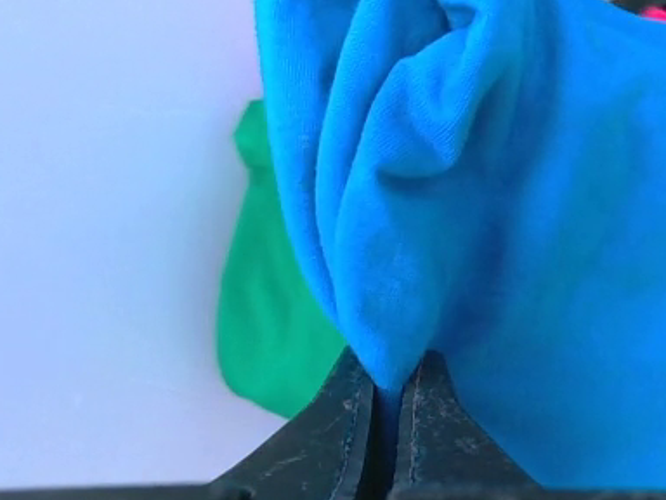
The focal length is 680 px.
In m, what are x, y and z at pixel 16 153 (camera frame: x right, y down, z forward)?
(-0.136, -0.041, 0.317)

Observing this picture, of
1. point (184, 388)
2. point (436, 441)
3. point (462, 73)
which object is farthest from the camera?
point (184, 388)

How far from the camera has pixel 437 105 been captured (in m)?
0.12

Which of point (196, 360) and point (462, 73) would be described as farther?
point (196, 360)

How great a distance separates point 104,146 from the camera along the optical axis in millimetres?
343

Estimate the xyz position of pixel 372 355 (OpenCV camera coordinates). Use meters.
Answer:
(0.007, 0.018, 0.115)

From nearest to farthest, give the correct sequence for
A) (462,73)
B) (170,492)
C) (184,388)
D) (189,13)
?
(170,492) < (462,73) < (189,13) < (184,388)

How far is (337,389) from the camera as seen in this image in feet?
0.37

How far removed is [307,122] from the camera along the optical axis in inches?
4.92

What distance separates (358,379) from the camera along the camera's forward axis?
117 millimetres

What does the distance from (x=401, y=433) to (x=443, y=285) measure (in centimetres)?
4.3

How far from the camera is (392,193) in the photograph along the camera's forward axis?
119 mm

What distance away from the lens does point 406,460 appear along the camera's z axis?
0.266 feet

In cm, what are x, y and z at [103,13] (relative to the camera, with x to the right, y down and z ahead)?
(-10.4, -10.8, 33.1)

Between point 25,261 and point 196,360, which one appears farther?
point 196,360

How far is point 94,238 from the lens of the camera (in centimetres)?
34.8

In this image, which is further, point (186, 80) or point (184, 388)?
point (184, 388)

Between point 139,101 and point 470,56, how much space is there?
26.3cm

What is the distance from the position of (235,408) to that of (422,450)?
1.169ft

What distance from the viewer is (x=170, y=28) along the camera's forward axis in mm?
355

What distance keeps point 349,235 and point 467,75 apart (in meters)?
0.04

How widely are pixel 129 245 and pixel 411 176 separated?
10.52 inches
